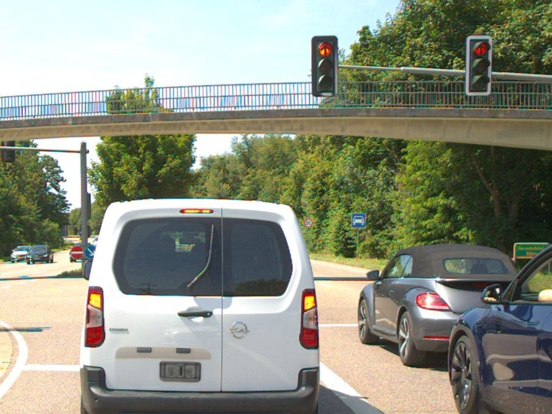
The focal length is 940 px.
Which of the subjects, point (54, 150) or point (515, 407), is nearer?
point (515, 407)

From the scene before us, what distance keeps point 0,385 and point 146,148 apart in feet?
127

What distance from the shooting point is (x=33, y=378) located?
10107 mm

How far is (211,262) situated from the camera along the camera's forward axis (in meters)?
6.53

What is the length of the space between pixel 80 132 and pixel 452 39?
52.8 ft

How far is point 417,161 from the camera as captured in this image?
4826 centimetres

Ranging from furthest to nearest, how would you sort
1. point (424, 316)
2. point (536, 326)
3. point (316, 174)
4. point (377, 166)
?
1. point (316, 174)
2. point (377, 166)
3. point (424, 316)
4. point (536, 326)

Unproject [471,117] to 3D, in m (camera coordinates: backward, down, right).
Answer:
(-35.61, -3.17, 7.21)

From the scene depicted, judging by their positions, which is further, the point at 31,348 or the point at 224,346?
the point at 31,348

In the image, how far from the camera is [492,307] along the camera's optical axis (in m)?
8.26

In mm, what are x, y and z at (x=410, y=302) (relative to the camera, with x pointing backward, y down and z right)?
(-11788, 1125, 1668)

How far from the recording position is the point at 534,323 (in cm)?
722

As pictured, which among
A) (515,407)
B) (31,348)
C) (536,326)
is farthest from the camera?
(31,348)

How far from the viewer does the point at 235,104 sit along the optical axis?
120 feet

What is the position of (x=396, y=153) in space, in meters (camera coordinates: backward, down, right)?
(-58.62, -3.11, 7.37)

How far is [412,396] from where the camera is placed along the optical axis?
940 centimetres

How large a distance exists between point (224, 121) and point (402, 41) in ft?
28.2

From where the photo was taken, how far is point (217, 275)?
21.4 feet

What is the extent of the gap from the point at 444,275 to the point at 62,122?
28.6 metres

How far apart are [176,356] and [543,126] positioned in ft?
101

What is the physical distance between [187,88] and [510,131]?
40.5 ft

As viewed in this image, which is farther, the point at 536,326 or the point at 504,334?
the point at 504,334

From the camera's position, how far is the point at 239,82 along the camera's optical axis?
36.6 metres
